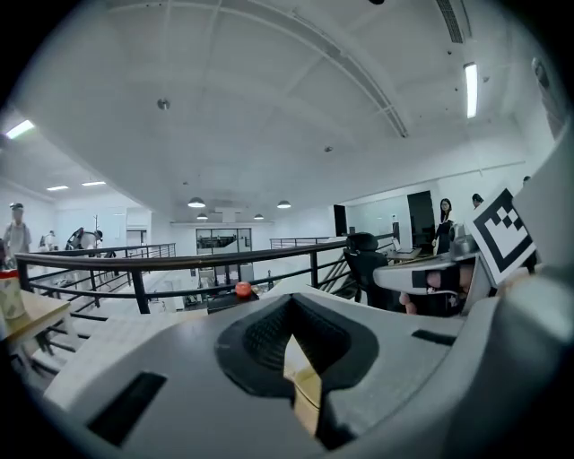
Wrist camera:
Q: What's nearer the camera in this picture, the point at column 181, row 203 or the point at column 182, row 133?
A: The point at column 182, row 133.
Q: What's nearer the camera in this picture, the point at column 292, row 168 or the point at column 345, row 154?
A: The point at column 345, row 154.
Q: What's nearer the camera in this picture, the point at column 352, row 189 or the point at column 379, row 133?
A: The point at column 379, row 133.
